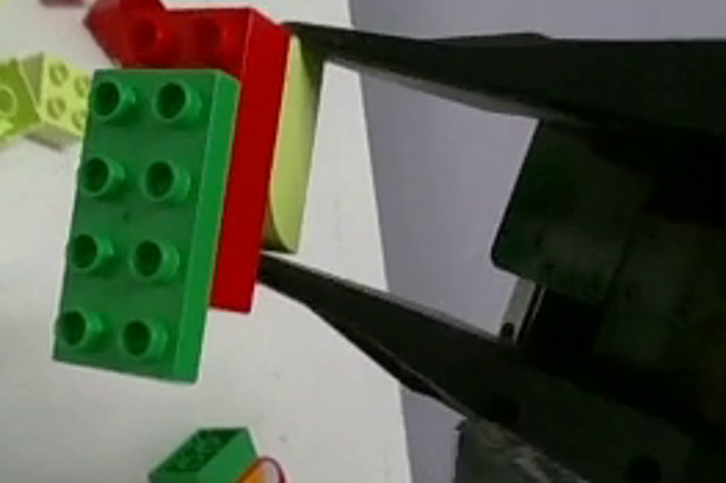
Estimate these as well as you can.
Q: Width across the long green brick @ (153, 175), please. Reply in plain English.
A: The long green brick @ (153, 175): about 1.2 inches.
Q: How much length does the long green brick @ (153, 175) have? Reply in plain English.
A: 2.4 inches or so.
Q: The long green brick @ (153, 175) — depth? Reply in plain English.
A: About 8.6 inches from the camera.
